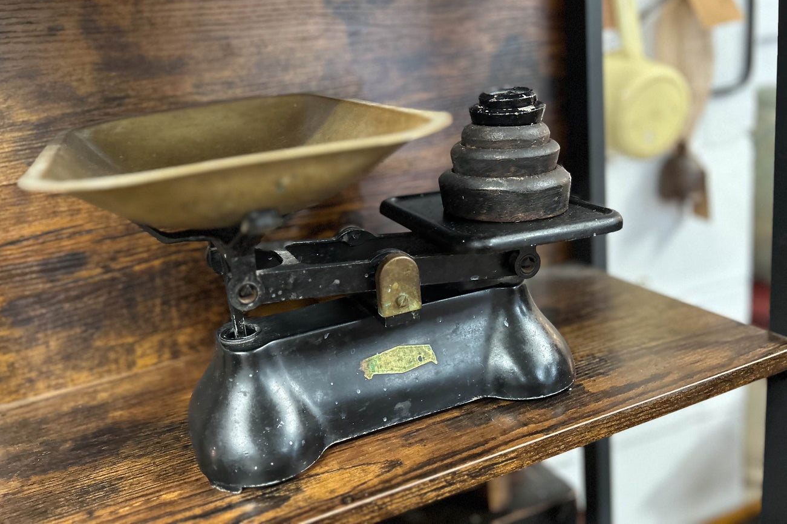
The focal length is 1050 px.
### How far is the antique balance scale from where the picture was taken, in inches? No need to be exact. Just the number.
28

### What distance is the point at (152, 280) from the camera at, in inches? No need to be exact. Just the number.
35

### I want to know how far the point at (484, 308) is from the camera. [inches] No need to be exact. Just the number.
30

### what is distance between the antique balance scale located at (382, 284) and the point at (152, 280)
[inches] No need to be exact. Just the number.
11

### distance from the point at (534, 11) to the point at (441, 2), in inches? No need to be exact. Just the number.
4

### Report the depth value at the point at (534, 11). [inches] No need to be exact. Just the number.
40

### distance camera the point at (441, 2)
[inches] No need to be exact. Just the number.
38

